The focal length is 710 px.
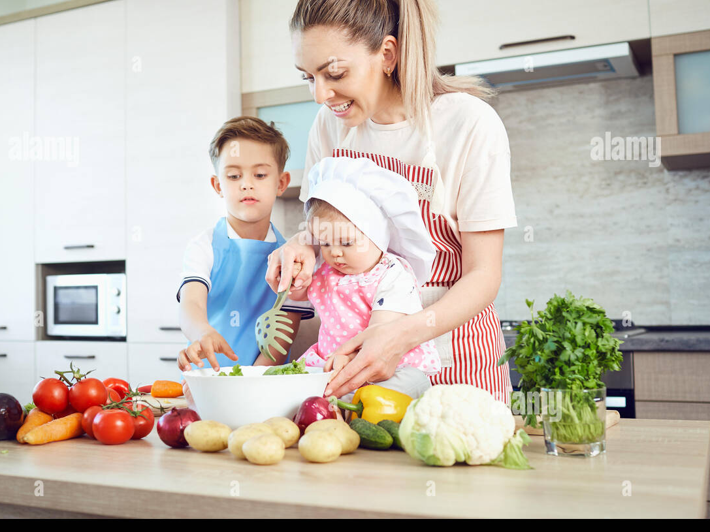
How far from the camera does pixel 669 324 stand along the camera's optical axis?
9.17ft

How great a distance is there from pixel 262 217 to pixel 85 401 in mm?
596

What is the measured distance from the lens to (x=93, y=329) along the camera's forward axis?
3.20m

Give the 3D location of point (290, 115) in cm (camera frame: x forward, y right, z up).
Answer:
(309, -28, 66)

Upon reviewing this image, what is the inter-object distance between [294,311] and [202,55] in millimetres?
2029

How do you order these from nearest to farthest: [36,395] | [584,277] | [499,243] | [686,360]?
[36,395] → [499,243] → [686,360] → [584,277]

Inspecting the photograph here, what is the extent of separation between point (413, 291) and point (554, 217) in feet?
6.30

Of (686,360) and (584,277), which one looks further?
(584,277)

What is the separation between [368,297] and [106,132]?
8.19 feet

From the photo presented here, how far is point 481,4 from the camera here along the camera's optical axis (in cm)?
273

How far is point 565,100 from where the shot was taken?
116 inches

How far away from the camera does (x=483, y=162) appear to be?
4.12 ft

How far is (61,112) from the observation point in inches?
134

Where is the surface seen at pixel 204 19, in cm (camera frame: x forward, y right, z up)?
(306, -65, 107)

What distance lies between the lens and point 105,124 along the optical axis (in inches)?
129

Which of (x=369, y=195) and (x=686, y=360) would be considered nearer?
(x=369, y=195)

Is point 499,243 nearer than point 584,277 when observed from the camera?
Yes

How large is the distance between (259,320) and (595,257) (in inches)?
78.8

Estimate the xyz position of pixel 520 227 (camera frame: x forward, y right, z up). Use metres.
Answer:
(2.99, 0.69, 0.16)

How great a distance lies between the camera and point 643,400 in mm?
2281

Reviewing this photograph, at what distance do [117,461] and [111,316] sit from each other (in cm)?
246

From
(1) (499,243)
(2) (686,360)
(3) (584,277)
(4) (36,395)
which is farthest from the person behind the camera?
(3) (584,277)

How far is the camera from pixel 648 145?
282 centimetres
